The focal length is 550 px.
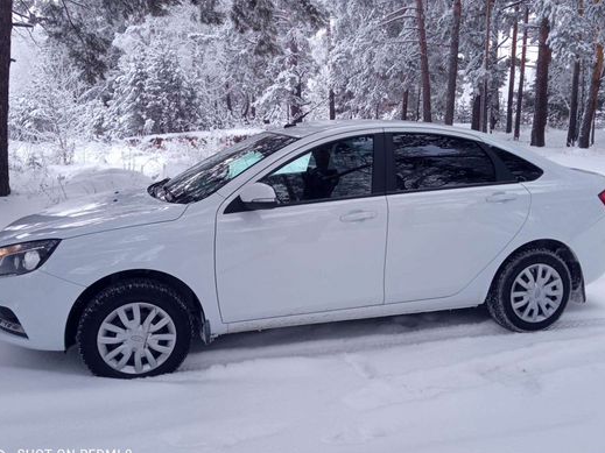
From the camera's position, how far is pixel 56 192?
8911 millimetres

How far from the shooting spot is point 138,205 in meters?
4.01

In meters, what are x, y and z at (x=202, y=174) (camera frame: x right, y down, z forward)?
(-0.79, -0.41, 4.38)

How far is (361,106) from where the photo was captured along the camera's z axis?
30611 mm

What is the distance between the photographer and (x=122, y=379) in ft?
12.0

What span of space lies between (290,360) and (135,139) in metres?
17.1

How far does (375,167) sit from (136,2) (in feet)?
26.2

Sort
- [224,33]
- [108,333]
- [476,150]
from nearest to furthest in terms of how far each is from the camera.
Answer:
[108,333], [476,150], [224,33]

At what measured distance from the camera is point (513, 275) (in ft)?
14.0

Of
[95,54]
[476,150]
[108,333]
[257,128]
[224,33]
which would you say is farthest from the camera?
[224,33]

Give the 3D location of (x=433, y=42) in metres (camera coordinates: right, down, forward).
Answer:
(6.21, -8.75, 25.83)

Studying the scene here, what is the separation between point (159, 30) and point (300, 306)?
2636cm

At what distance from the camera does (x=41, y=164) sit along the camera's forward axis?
1186 centimetres

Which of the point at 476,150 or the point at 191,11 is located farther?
the point at 191,11

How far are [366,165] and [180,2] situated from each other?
7.93 meters

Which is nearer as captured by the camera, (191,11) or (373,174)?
(373,174)

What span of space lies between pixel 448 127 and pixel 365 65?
2225 cm

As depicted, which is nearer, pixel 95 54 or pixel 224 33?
pixel 95 54

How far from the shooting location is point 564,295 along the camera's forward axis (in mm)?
4372

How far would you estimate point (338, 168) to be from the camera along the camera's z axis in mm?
4036

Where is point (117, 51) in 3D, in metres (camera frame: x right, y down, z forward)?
(-4.39, -4.16, 13.27)

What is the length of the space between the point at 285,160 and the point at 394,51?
74.0 ft

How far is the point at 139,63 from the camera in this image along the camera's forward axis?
85.0 ft
